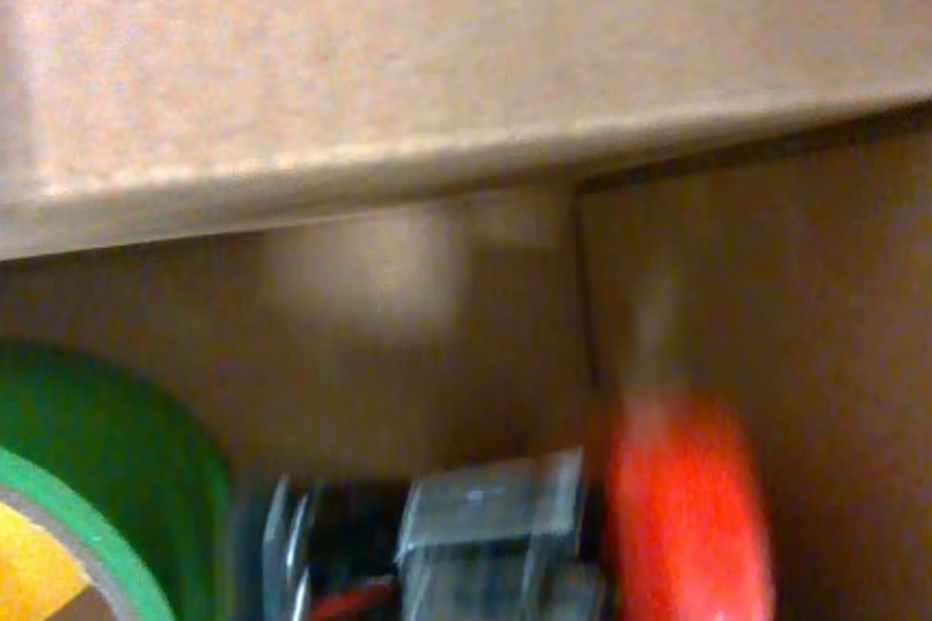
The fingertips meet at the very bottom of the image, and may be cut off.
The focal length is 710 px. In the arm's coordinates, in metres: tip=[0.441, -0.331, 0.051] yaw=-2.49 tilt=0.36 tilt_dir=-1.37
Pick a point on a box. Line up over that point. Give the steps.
Box: pixel (707, 176)
Spot straight below the gripper: (460, 464)
Error right in the picture ≈ 0.026 m
Error up in the picture ≈ 0.056 m
Picture right, in the arm's axes = (cos(yaw), sin(yaw)) = (cos(-2.49), sin(-2.49)) = (-0.795, -0.606)
Picture up, in the arm's axes = (-sin(yaw), cos(yaw)) = (0.606, -0.795)
Move = error right × picture right + error up × picture up = 0.026 × (-0.795, -0.606) + 0.056 × (0.606, -0.795) = (0.013, -0.060) m
New position = tip + move = (0.441, -0.331) + (0.013, -0.060) = (0.454, -0.391) m
Distance to move = √(0.013² + (-0.060)²) = 0.061 m
Lined up already (within 0.02 m)? 0.061 ≥ 0.02, so no
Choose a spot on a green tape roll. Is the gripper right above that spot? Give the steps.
Green tape roll: pixel (20, 420)
Spot straight below the gripper: (460, 464)
Error right in the picture ≈ -0.066 m
Error up in the picture ≈ 0.021 m
Picture right, in the arm's axes = (cos(yaw), sin(yaw)) = (cos(-2.49), sin(-2.49)) = (-0.795, -0.606)
Picture up, in the arm's axes = (-sin(yaw), cos(yaw)) = (0.606, -0.795)
Move = error right × picture right + error up × picture up = -0.066 × (-0.795, -0.606) + 0.021 × (0.606, -0.795) = (0.065, 0.023) m
New position = tip + move = (0.441, -0.331) + (0.065, 0.023) = (0.506, -0.308) m
Distance to move = √(0.065² + 0.023²) = 0.069 m
Lined up (within 0.02 m)? 0.069 ≥ 0.02, so no
